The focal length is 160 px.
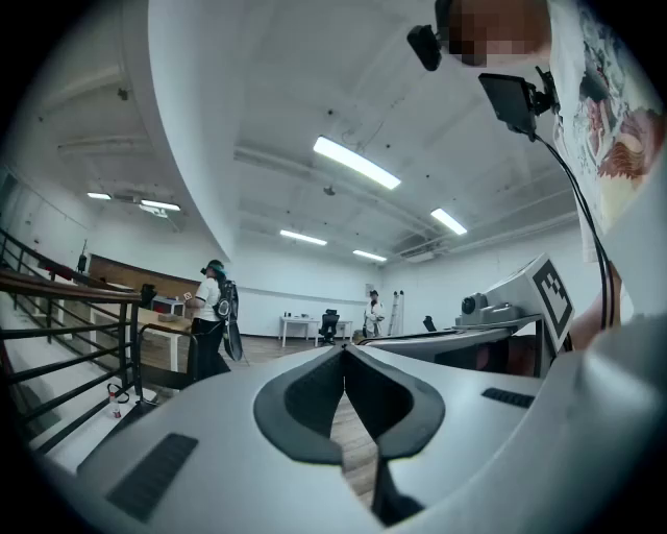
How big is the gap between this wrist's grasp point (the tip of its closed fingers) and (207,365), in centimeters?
213.0

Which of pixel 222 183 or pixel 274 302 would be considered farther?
pixel 274 302

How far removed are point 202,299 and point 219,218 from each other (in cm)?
179.1

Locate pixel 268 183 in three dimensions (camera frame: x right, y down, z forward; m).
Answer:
(-1.484, -1.784, 2.903)

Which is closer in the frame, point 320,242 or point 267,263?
point 320,242

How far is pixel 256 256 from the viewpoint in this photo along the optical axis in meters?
4.58

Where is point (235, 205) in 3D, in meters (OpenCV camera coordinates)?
(-2.388, -1.433, 3.099)

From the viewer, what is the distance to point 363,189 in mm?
3056

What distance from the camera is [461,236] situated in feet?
12.12

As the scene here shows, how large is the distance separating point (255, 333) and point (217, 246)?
9.125 feet

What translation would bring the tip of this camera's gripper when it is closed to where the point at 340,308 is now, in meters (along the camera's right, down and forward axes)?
(0.010, 1.380, 5.536)

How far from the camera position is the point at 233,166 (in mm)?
2218

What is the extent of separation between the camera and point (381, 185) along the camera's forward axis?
115.50 inches

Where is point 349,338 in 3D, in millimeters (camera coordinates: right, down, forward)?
(365, 2592, 5603)

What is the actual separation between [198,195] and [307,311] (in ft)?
14.38

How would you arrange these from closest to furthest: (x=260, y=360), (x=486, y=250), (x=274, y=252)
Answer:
(x=260, y=360), (x=486, y=250), (x=274, y=252)

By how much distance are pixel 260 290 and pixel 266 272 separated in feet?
1.90

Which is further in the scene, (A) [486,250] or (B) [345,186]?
(A) [486,250]

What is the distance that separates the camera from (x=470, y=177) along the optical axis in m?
2.36

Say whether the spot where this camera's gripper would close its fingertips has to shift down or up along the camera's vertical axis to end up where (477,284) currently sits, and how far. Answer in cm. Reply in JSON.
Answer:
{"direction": "down", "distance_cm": 36.0}

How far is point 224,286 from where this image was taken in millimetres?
1574

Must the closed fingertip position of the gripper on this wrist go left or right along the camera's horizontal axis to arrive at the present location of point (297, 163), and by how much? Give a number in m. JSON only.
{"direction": "left", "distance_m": 0.713}

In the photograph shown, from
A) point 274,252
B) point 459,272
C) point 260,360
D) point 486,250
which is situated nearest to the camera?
point 260,360

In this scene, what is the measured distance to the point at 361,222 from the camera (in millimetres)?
4163

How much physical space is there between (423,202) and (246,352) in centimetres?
510.8

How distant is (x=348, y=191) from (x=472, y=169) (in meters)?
2.49

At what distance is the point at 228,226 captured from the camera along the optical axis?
308.3 centimetres
